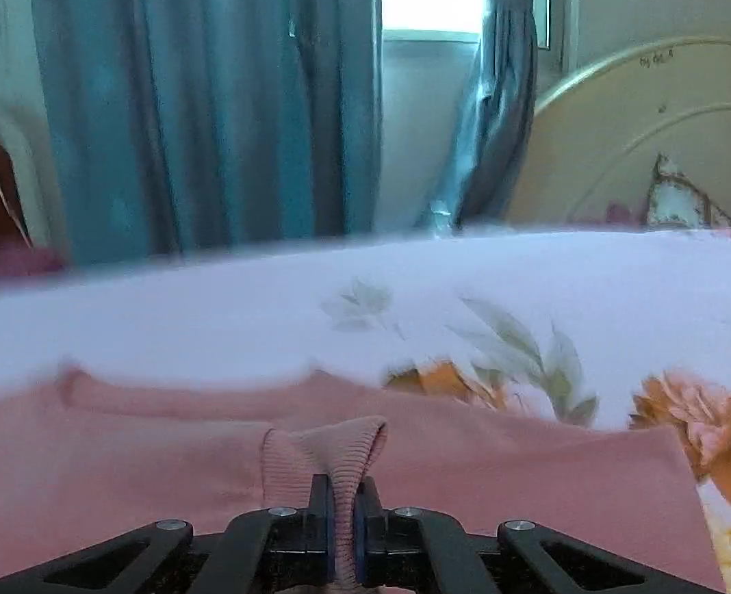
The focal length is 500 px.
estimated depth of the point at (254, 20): 1.03 metres
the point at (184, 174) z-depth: 1.17 metres
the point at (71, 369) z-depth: 0.30 metres
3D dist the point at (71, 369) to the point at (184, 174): 0.96 metres
